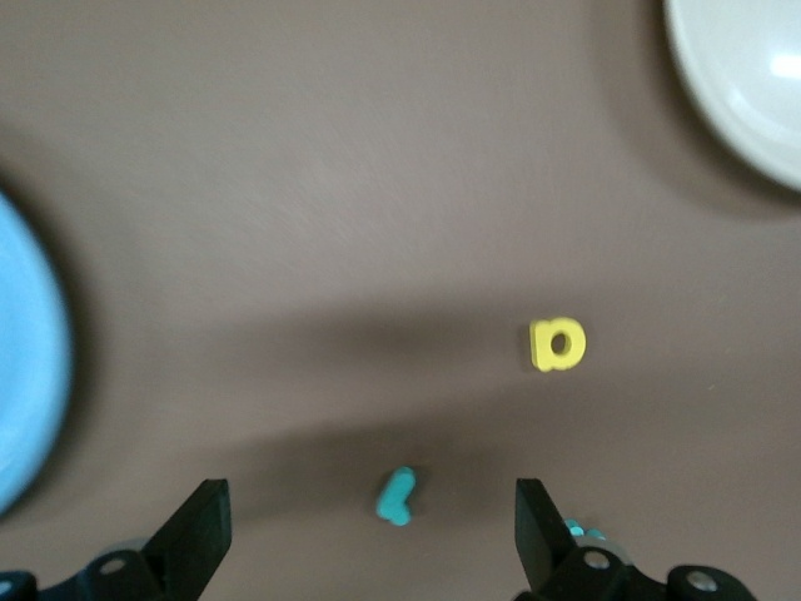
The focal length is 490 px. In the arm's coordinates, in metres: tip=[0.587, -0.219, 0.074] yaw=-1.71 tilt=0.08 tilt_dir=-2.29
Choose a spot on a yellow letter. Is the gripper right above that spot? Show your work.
Yellow letter: pixel (546, 359)
Going straight down, the gripper lands at: (373, 412)
Error right in the image ≈ 0.085 m
Error up in the image ≈ 0.025 m
Image right, in the arm's axes = (cos(yaw), sin(yaw)) = (cos(-1.71), sin(-1.71)) = (-0.139, -0.990)
Image up, in the arm's axes = (-sin(yaw), cos(yaw)) = (0.990, -0.139)
Move = error right × image right + error up × image up = 0.085 × (-0.139, -0.990) + 0.025 × (0.990, -0.139) = (0.013, -0.088) m
New position = tip + move = (0.587, -0.219) + (0.013, -0.088) = (0.600, -0.307) m
Length of the move = √(0.013² + (-0.088)²) = 0.089 m
Lined up (within 0.02 m)? 0.089 ≥ 0.02, so no
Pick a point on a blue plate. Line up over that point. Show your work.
Blue plate: pixel (34, 328)
Going straight down, the gripper lands at: (373, 412)
Error right in the image ≈ -0.144 m
Error up in the image ≈ 0.048 m
Image right, in the arm's axes = (cos(yaw), sin(yaw)) = (cos(-1.71), sin(-1.71)) = (-0.139, -0.990)
Image up, in the arm's axes = (-sin(yaw), cos(yaw)) = (0.990, -0.139)
Move = error right × image right + error up × image up = -0.144 × (-0.139, -0.990) + 0.048 × (0.990, -0.139) = (0.068, 0.136) m
New position = tip + move = (0.587, -0.219) + (0.068, 0.136) = (0.655, -0.083) m
Length of the move = √(0.068² + 0.136²) = 0.152 m
Lined up to begin with (within 0.02 m)? 0.152 ≥ 0.02, so no
